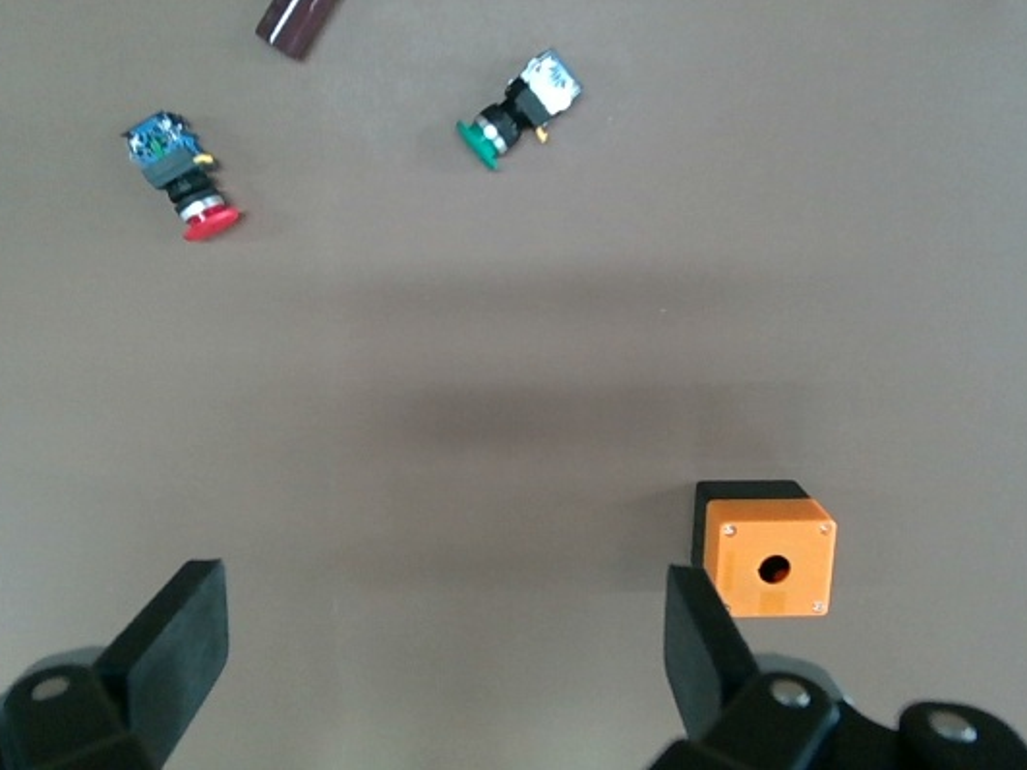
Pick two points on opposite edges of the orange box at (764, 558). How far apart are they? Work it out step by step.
Real size ≈ 9.1 cm
Endpoints: (764, 482), (764, 616)
Apparent size = 616 - 482 = 134 px
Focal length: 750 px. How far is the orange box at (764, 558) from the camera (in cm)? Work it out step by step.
Depth = focal length * real size / apparent size = 750 * 9.1 / 134 = 50.9 cm
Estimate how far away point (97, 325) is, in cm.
52.2
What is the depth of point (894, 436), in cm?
54.4
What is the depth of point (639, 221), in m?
0.509
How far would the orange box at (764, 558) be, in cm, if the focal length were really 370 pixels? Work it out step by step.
Depth = focal length * real size / apparent size = 370 * 9.1 / 134 = 25.1 cm
